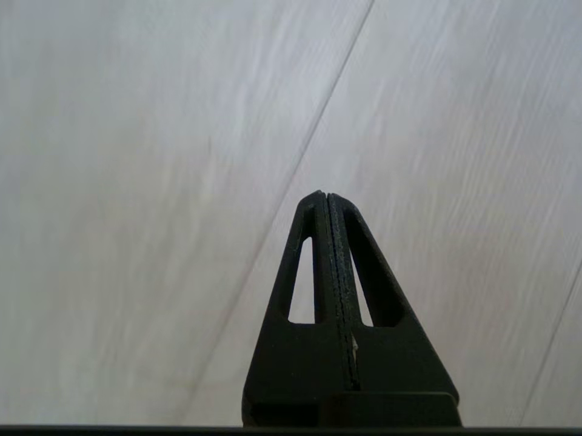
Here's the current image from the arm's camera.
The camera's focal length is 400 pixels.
Prompt: Looking at this photo, what's the depth of pixel (328, 262)? (in centimeters)
Response: 9.5cm.

Prompt: From where this photo was taken, how far away is pixel (10, 114)? (in centimeters)
Response: 24.2cm.

Prompt: what is distance of pixel (234, 51) to the camera
(in centimeters)
Response: 24.9cm.

Prompt: Say the depth of pixel (570, 43). (in centimeters)
Response: 26.0cm.

Prompt: Depth to pixel (401, 105), please. (in centimeters)
Response: 25.0cm.

Prompt: the depth at pixel (553, 408)? (in centimeters)
Response: 25.1cm.

